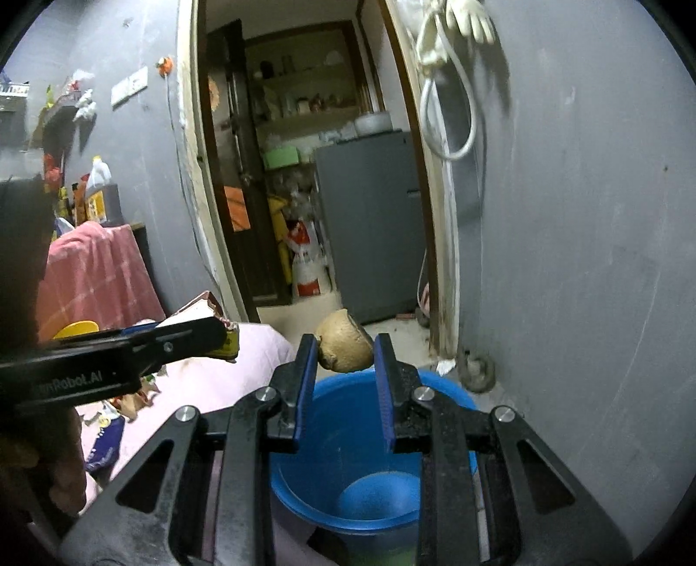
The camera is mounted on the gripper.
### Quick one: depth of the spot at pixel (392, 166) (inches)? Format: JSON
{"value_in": 41.7}

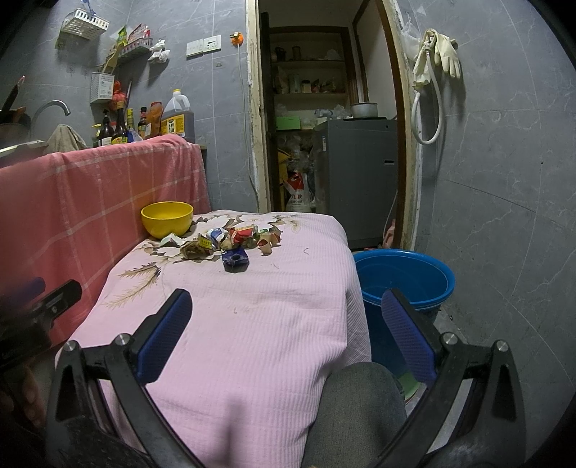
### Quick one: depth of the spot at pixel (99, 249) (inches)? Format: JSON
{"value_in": 12.9}

